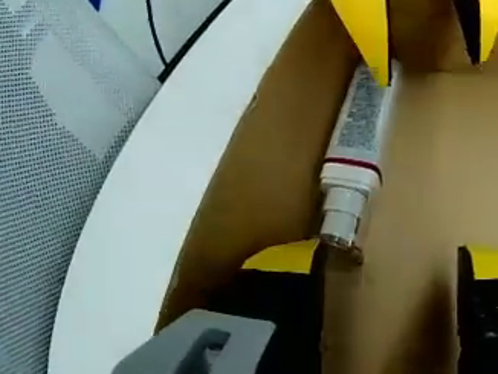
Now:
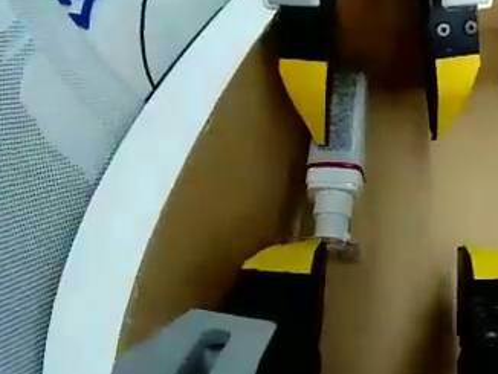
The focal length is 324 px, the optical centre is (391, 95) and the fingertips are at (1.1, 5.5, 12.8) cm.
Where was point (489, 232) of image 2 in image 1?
out of view
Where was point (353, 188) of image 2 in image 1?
[366, 188]
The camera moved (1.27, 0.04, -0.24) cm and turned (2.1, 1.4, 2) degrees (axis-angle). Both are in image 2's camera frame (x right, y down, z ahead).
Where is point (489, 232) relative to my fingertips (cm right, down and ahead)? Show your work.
Same point in image 1: out of view, so can't triangulate
Estimated depth ~ 14.8 cm
Right of the camera ~ 4.9 cm
Down from the camera ~ 7.0 cm
From the fingertips = (right, down, depth) - fingertips = (4.9, 7.0, 14.8) - (1.1, 5.5, 12.8) = (3.8, 1.5, 2.0) cm
Between the fingers? no
